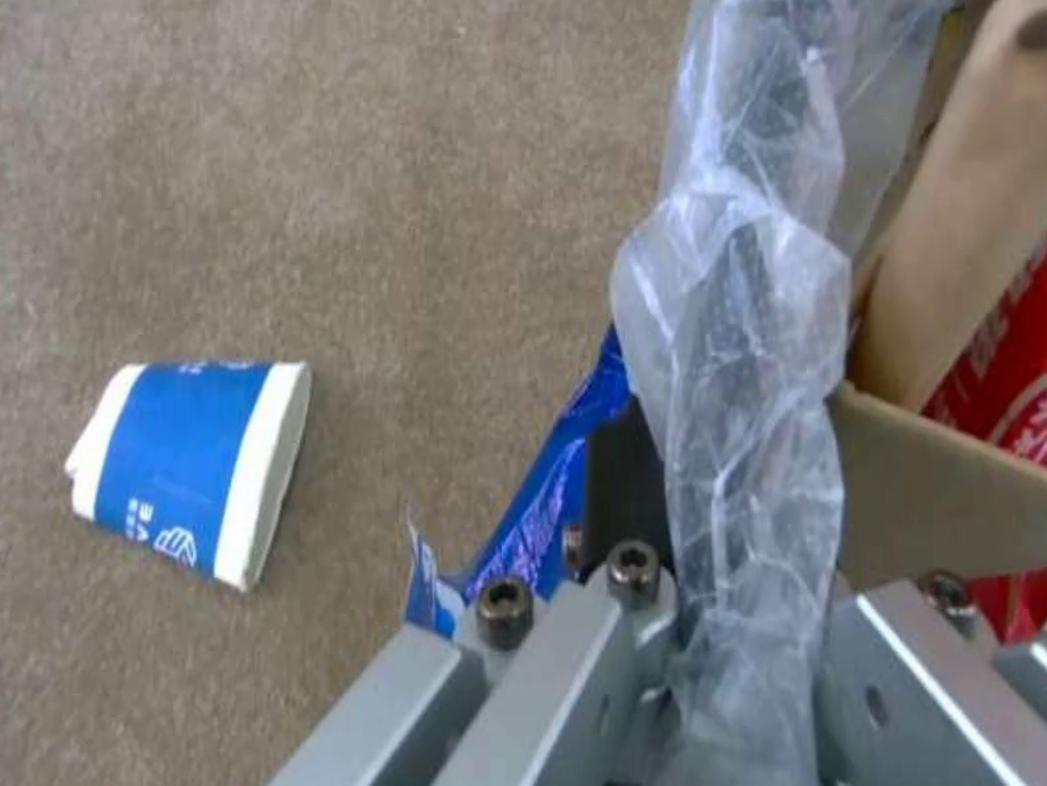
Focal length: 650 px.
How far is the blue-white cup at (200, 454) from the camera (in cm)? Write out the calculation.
Real span: about 11.9 cm
Edge pixels: (90, 421), (288, 481)
Span in the image = sqrt((288 - 90)^2 + (481 - 421)^2) = 207 px
Depth = focal length * real span / span in the image = 650 * 11.9 / 207 = 37.4 cm
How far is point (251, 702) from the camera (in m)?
0.369
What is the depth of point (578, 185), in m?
0.511
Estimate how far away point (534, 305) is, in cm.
47.0
